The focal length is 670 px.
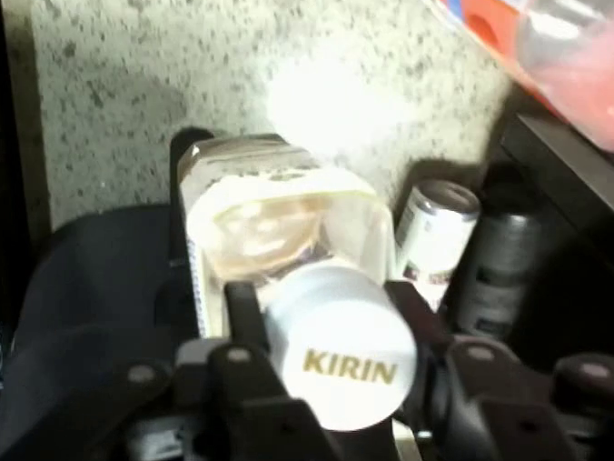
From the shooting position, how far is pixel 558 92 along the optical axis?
11.12 inches

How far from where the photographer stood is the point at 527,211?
0.509 m

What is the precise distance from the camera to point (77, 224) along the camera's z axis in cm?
50.3

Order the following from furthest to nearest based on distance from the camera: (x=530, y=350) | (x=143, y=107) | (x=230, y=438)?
(x=530, y=350)
(x=143, y=107)
(x=230, y=438)

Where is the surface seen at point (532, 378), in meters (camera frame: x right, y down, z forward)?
(0.041, 0.028, 0.130)

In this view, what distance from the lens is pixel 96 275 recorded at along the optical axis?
0.453 m

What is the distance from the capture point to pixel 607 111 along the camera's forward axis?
0.909ft

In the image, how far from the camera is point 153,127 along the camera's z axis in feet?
1.581

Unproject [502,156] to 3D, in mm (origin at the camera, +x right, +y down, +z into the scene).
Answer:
(145, -55, 537)

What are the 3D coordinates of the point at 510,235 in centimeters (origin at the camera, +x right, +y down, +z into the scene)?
(14.6, 0.5, 52.0)

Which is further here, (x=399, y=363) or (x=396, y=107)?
(x=396, y=107)

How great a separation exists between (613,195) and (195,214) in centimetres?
32.7

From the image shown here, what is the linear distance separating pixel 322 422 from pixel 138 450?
0.049 m

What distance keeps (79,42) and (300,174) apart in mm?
301

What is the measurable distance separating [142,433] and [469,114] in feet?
1.486

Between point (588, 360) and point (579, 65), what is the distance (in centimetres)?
16.6

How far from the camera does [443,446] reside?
0.463 feet

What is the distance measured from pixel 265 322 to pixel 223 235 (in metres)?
0.042

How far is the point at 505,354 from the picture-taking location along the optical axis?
0.134 meters

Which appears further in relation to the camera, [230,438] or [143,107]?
[143,107]

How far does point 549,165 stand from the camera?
48.1 centimetres

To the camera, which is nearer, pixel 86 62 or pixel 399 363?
pixel 399 363

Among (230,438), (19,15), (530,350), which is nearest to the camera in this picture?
(230,438)
